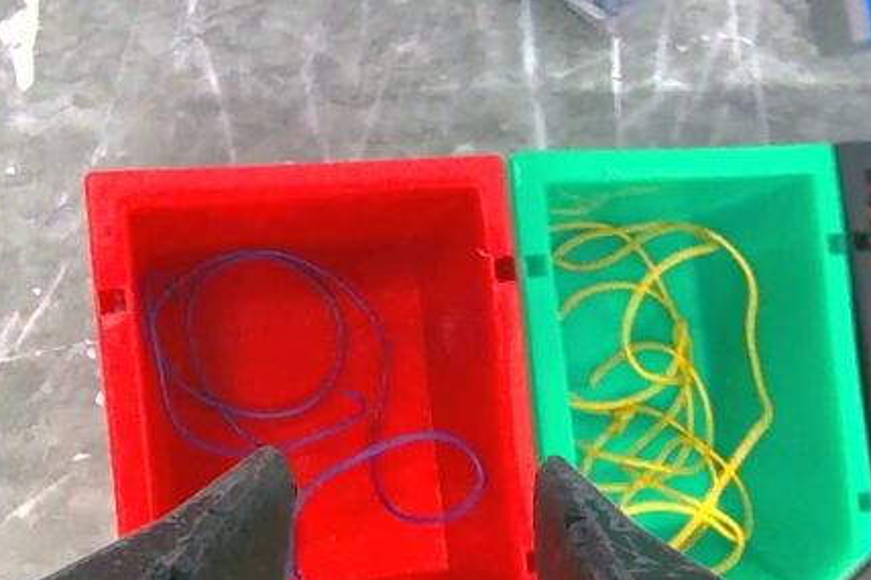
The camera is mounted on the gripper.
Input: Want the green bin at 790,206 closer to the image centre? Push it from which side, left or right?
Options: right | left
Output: right
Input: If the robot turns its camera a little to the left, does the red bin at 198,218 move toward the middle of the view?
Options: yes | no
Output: yes
